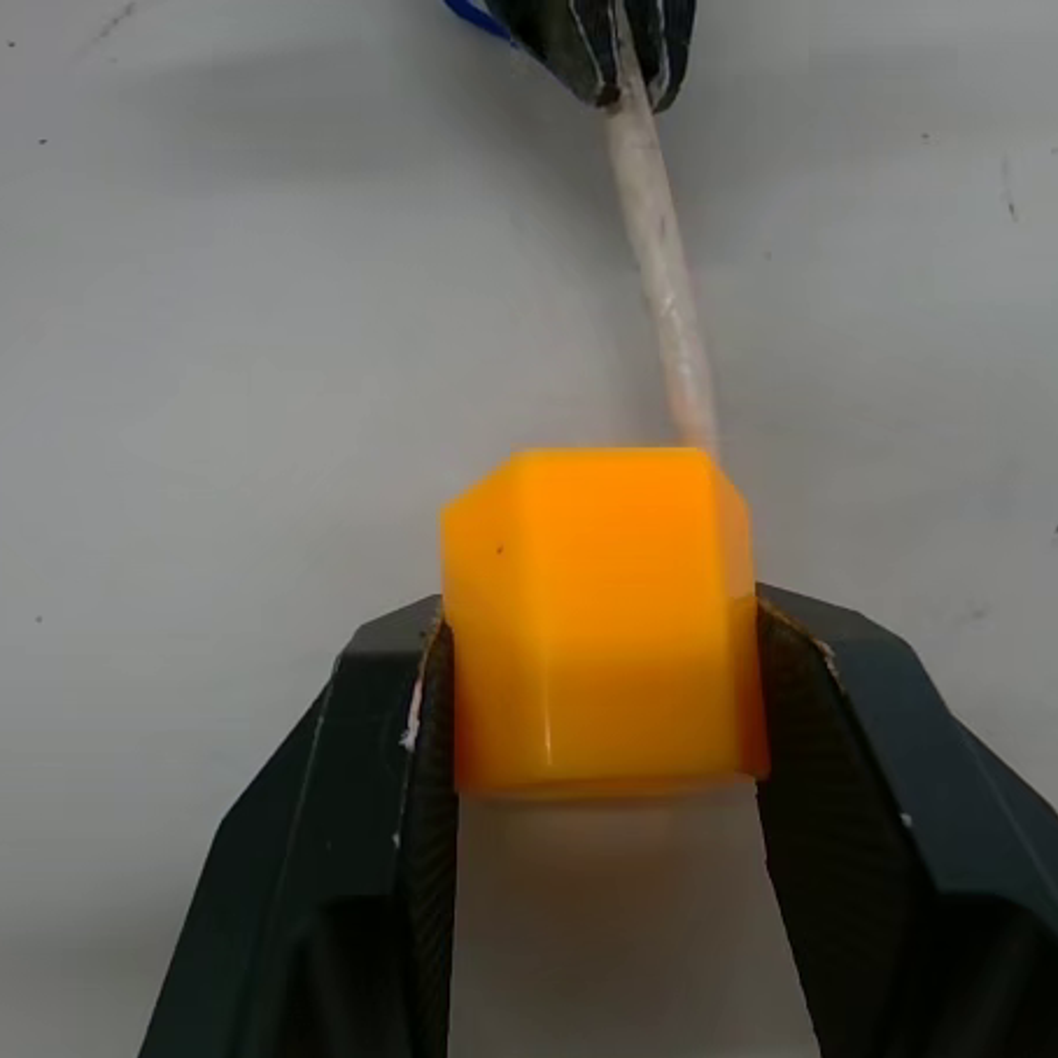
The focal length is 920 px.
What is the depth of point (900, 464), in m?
0.108
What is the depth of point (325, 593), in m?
0.105
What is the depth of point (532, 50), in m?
0.108
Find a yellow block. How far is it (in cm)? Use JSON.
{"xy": [600, 607], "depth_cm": 7.8}
